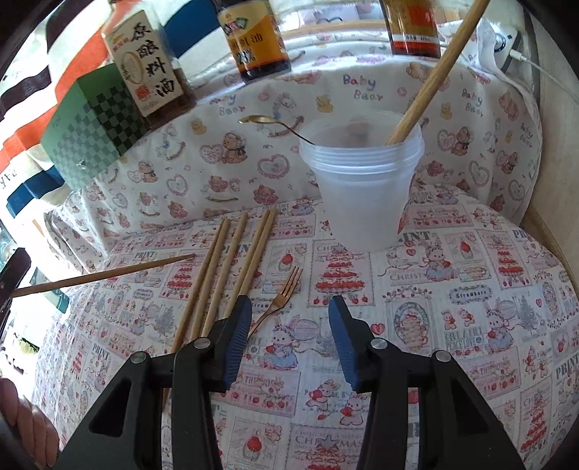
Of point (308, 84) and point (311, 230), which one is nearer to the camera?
point (308, 84)

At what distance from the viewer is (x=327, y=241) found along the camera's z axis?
213 millimetres

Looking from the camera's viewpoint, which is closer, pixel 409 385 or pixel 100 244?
pixel 409 385

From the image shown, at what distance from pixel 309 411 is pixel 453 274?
156 mm

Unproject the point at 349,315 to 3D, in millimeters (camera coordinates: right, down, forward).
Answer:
(28, 33, 98)

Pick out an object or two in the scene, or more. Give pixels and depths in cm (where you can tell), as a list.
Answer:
- chopstick (427, 83)
- spoon (268, 121)
- printed tablecloth (452, 325): 12.4 cm
- white cable (517, 55)
- gold fork (279, 303): 17.9 cm

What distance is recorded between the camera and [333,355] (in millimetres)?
140

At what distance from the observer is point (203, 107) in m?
0.185

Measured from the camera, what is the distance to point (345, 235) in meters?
0.192

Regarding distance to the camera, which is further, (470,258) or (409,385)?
(470,258)

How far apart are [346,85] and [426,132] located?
0.098 m

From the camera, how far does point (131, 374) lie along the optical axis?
0.176 feet

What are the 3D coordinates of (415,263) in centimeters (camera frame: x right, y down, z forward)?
(10.8, 1.7, 16.9)

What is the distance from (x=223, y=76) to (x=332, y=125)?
7.51 inches

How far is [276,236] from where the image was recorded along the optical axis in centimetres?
23.7

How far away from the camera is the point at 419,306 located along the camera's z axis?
14.4 cm

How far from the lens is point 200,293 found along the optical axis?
21.1cm

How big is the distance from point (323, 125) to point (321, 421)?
0.800ft
